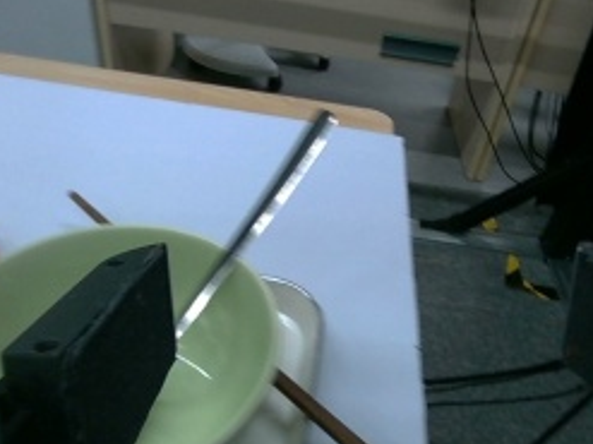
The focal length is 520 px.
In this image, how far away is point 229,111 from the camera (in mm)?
480

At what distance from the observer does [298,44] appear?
1.450m

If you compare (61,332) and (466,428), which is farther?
(466,428)

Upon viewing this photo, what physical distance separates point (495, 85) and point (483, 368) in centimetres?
77.7

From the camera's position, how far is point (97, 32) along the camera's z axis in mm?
1491

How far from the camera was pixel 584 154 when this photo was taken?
3.807 feet

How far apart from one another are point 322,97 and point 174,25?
2.279 feet

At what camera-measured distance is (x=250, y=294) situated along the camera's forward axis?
0.701ft

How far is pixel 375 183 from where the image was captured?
404 millimetres

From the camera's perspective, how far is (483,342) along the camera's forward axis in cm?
109.6

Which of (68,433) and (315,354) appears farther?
(315,354)

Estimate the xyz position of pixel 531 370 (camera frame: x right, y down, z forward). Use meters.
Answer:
(0.489, 0.310, 1.045)

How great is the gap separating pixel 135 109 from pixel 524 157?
1.569m

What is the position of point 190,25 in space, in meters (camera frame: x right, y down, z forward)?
(-0.288, -0.540, 1.465)

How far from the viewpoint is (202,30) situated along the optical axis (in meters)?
1.470

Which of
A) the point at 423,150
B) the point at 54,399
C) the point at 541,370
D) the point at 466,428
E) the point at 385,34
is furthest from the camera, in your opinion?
the point at 423,150

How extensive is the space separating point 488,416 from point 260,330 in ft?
2.945

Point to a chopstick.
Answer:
(334, 430)
